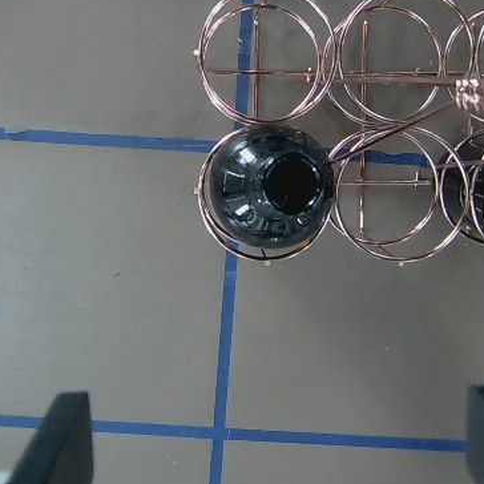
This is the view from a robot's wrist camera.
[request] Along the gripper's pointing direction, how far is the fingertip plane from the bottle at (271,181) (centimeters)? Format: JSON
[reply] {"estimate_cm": 9.2}
